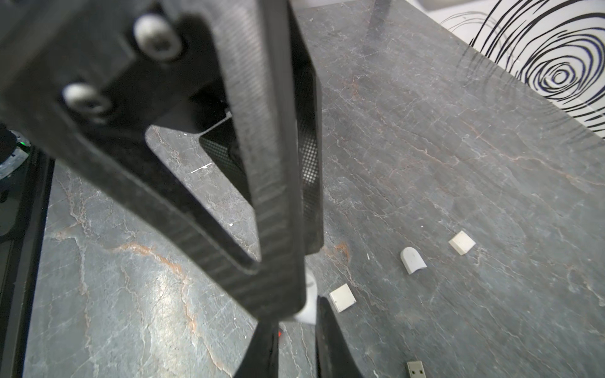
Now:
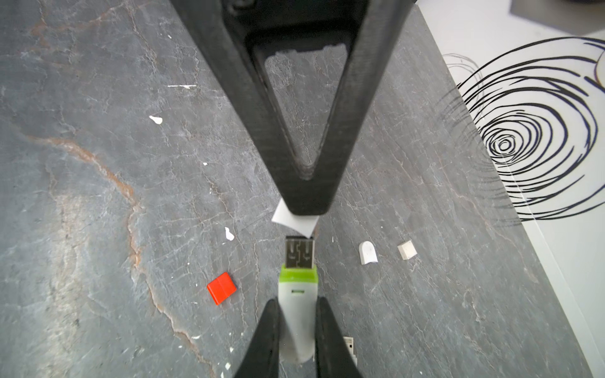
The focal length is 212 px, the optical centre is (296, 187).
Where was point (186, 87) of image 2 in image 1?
[204, 167]
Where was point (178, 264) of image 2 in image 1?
[226, 321]
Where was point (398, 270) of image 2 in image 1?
[458, 268]
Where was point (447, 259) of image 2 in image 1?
[523, 237]
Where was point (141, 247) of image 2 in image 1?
[194, 314]
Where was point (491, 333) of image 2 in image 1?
out of view
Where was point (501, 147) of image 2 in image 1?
[557, 81]
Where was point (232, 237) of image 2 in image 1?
hidden
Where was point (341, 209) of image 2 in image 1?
[368, 222]
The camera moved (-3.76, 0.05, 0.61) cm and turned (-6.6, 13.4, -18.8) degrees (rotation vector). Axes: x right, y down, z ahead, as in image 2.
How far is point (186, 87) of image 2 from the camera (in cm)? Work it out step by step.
Match in image 1: (204, 167)
Lens distortion: small, but non-square pixels can throw off triangulation
Estimated depth ≈ 21.4 cm
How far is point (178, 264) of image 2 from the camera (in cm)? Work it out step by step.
Match in image 1: (226, 321)
Lens distortion: small, but non-square pixels can throw off triangulation
Estimated depth ≈ 16.2 cm
